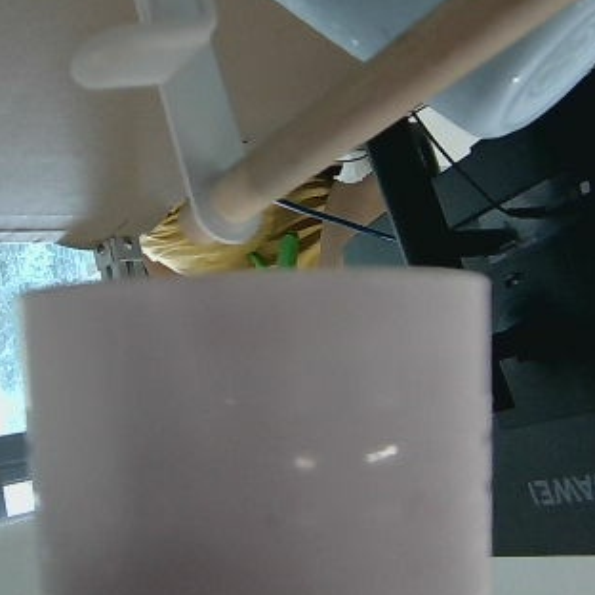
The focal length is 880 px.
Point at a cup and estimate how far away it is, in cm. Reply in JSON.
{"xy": [262, 441], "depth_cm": 9.3}
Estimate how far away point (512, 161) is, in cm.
68.3
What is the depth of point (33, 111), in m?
0.533
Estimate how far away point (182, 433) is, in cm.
9.4
